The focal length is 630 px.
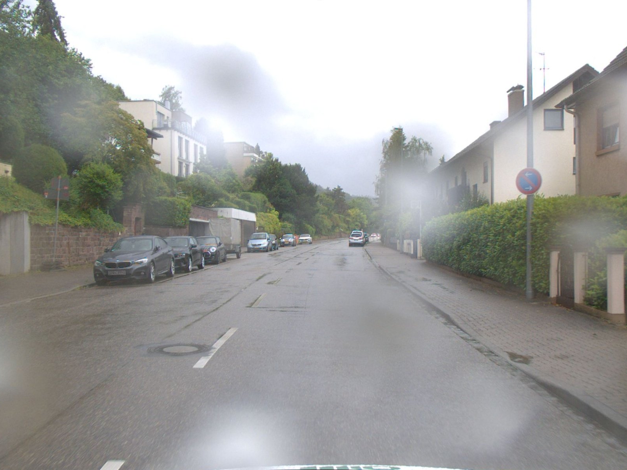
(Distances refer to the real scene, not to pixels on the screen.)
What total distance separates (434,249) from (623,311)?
58.6 feet

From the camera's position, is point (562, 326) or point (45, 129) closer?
point (562, 326)

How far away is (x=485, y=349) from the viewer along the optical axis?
844 centimetres

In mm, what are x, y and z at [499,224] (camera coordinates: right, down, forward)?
(4911, -261, 16661)

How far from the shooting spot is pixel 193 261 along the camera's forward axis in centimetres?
2626

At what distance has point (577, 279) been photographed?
1265 cm

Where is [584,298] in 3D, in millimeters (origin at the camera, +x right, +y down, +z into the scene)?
(5152, 1145, 12005)

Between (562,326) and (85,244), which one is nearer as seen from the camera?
(562,326)

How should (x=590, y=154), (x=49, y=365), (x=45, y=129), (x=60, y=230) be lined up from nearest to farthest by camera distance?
(x=49, y=365), (x=590, y=154), (x=60, y=230), (x=45, y=129)

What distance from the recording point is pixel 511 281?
660 inches

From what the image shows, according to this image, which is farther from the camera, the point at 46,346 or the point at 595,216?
the point at 595,216

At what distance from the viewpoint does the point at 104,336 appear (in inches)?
380

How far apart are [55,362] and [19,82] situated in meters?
23.3

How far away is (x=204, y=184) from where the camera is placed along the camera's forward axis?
59631 mm

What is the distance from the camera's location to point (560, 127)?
1531 inches

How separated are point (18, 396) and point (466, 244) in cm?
1728

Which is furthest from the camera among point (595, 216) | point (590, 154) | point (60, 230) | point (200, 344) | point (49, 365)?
point (60, 230)

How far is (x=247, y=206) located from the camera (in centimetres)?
6997

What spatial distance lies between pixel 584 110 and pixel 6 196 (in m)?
22.4

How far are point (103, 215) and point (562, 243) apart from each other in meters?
24.3

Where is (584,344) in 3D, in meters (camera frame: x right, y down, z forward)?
(3.71, 1.43, 8.66)

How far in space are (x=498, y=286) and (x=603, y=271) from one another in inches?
213

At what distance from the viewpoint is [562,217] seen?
533 inches
